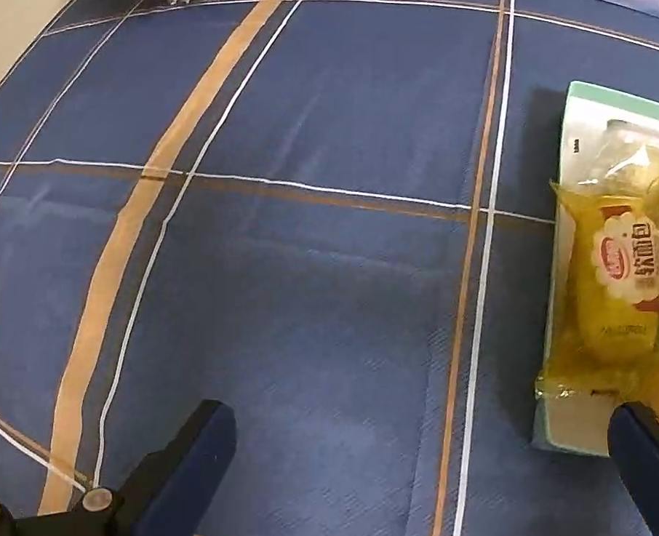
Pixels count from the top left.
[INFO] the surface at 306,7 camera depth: 37.2 centimeters
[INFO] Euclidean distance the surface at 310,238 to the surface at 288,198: 3.3 centimeters
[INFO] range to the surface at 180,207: 28.6 centimeters
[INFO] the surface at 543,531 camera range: 16.6 centimeters
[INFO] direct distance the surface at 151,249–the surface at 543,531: 27.6 centimeters
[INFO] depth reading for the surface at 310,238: 25.7 centimeters
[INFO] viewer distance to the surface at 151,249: 27.6 centimeters
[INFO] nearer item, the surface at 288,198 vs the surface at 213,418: the surface at 213,418
